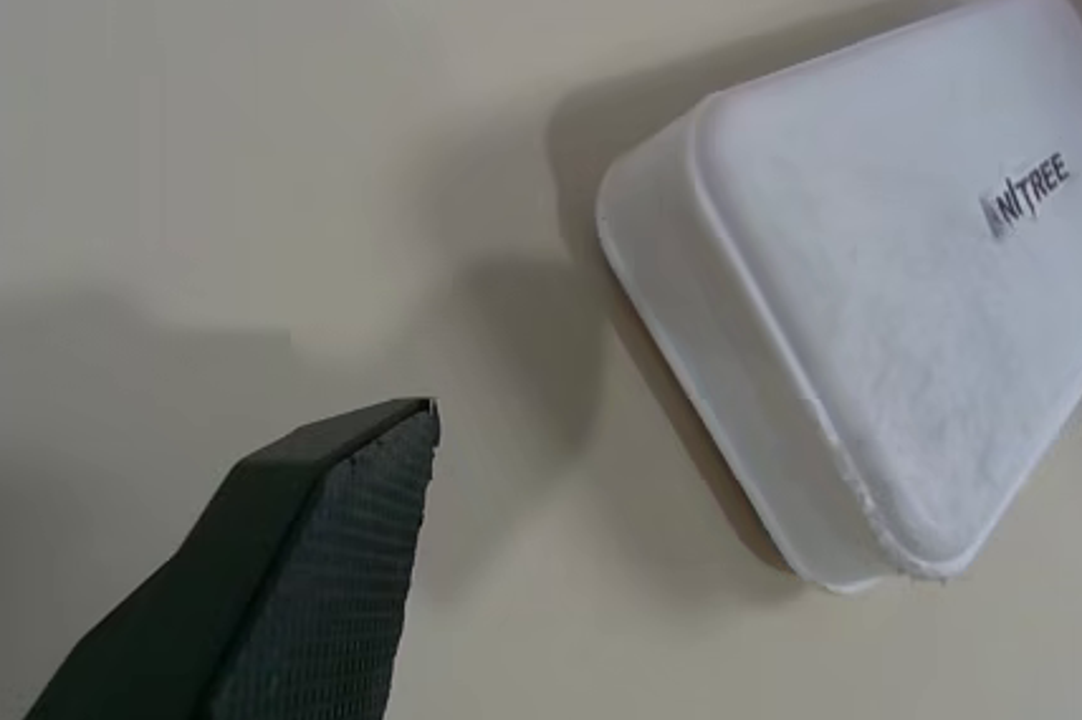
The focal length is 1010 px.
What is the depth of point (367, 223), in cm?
13.1
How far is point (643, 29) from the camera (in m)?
0.18
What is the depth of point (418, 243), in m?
0.14
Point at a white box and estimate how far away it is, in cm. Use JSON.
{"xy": [888, 251], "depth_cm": 15.6}
